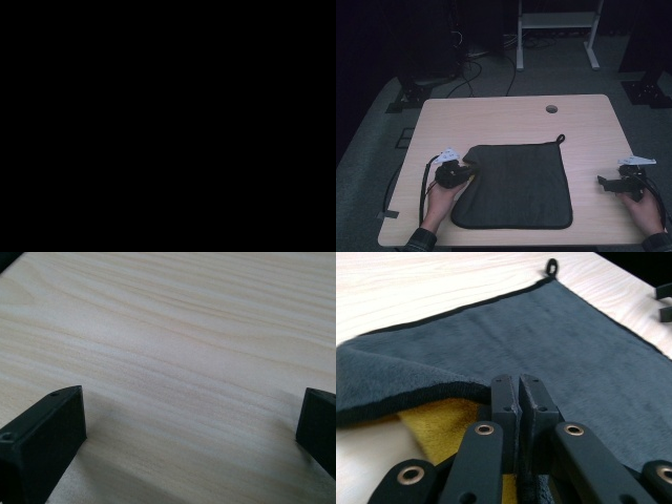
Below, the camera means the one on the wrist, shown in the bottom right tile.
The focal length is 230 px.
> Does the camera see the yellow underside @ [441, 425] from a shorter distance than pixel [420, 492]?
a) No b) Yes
a
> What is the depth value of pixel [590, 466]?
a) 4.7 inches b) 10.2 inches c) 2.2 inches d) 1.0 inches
c
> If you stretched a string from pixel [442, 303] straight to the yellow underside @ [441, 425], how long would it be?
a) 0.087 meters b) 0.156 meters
b
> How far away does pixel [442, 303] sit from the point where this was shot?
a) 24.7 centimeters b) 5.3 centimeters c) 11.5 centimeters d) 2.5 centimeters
a
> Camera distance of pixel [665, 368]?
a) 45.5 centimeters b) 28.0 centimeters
b
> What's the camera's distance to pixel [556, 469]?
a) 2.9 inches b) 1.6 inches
a
